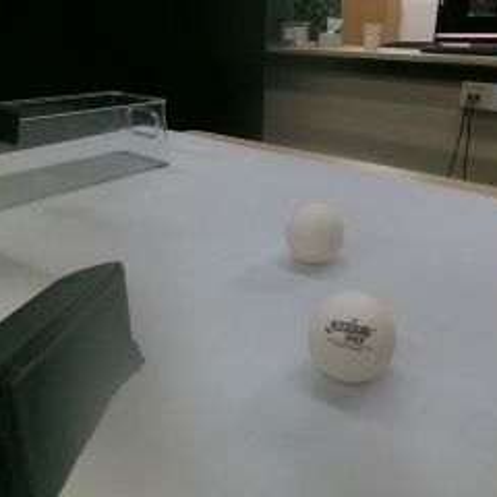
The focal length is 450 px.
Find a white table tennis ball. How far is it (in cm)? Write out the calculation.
Pixel: (353, 330)
Endpoints: (352, 293), (352, 382)
Span in the image = 382 - 293 = 89 px
Physical span ~ 3.8 cm
Depth = focal length * physical span / span in the image = 450 * 3.8 / 89 = 19.2 cm
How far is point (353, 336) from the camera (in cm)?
18.4
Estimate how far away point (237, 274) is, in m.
0.294
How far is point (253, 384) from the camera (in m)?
0.205
